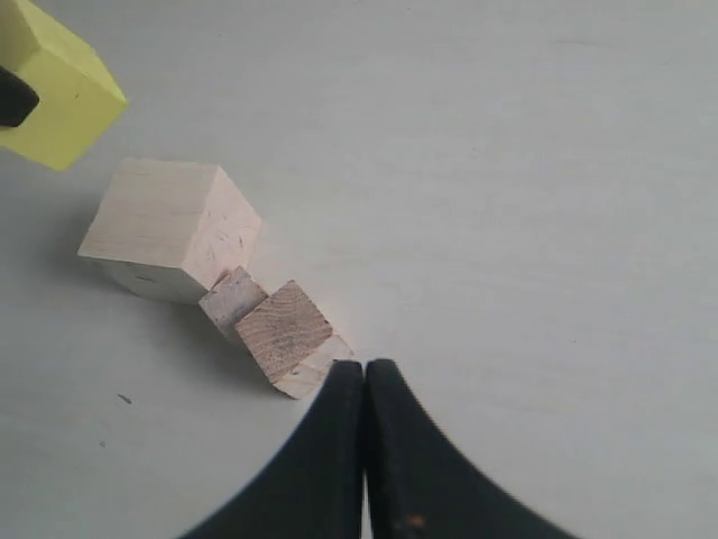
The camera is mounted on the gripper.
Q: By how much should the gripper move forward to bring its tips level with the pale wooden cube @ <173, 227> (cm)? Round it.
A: That'd be 24 centimeters.
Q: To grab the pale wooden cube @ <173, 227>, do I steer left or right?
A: It's left for the pale wooden cube @ <173, 227>.
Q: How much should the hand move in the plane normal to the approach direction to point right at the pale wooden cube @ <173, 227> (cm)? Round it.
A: The gripper should go 12 centimeters left and 4 centimeters down.
